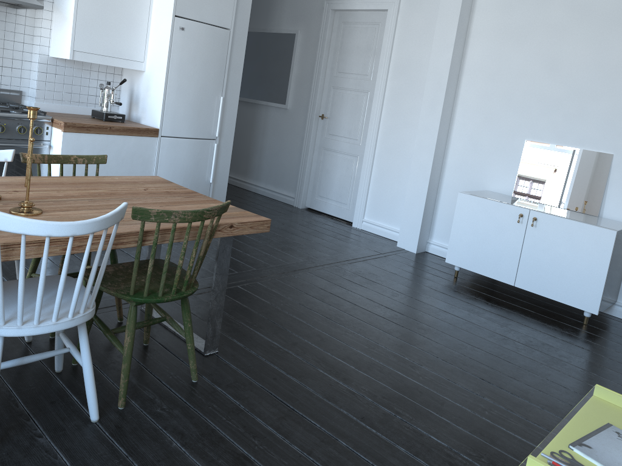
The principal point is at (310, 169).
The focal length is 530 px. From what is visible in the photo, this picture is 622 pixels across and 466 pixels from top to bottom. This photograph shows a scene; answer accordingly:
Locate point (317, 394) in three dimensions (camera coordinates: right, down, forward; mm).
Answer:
(29, 1023, 2426)

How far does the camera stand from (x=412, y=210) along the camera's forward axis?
5.18m

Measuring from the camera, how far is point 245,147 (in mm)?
7140

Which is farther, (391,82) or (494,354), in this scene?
(391,82)

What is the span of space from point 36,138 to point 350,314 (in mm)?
2598

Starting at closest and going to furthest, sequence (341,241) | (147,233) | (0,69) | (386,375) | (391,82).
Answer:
(147,233) < (386,375) < (0,69) < (341,241) < (391,82)

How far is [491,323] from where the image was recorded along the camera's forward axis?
3.63 meters

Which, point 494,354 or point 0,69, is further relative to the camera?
point 0,69

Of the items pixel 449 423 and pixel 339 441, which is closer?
pixel 339 441

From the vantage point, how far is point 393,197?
5.57 metres

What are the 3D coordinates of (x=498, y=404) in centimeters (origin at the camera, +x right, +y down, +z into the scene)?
(91, 113, 258)

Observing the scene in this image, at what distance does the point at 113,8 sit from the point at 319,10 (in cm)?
266

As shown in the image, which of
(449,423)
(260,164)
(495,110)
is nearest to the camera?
(449,423)

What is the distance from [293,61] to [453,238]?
3113 mm

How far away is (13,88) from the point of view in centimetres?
435

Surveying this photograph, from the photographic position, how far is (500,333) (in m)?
3.47

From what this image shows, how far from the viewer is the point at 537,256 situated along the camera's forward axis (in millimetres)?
4035

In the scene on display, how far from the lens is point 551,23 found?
4514mm

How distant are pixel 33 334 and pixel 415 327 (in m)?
2.29

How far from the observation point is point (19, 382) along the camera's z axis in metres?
2.18

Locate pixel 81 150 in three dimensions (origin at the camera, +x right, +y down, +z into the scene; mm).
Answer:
(-1720, -139, 4003)

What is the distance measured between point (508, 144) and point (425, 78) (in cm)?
108

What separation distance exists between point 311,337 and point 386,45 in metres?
3.53
